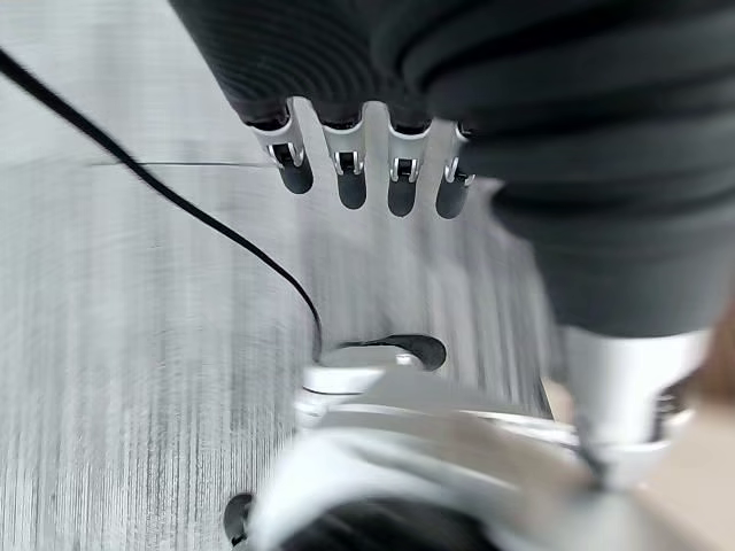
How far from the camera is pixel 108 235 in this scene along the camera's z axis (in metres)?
0.555

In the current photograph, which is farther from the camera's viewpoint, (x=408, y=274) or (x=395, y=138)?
(x=408, y=274)

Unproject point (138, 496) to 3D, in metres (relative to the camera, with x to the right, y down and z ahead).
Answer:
(-0.349, 0.298, 0.530)

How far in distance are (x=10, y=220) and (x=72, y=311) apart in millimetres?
164

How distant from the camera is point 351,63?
7.0 centimetres

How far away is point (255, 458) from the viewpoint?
0.561m

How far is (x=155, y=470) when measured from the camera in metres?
0.537

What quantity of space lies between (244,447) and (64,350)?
0.978ft

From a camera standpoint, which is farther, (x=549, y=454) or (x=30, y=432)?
(x=30, y=432)

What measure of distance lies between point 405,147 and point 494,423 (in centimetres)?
14.3

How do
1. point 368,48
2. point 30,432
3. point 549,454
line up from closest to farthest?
point 368,48
point 549,454
point 30,432

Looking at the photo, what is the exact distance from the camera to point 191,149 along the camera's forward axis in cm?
59.0

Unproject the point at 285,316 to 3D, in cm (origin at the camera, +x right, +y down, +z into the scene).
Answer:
(-14.8, 3.5, 59.1)

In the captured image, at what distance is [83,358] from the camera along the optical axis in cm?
53.4

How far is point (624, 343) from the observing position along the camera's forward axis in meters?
0.063

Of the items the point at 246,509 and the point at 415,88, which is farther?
the point at 246,509

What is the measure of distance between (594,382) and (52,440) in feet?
2.309

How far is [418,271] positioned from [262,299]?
0.891 feet

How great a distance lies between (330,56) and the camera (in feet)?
0.232

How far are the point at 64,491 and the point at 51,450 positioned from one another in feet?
0.206

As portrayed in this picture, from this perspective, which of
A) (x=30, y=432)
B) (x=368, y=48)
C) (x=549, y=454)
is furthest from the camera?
(x=30, y=432)

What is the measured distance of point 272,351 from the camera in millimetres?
581

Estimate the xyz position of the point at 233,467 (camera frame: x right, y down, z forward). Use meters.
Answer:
(-0.218, 0.267, 0.555)
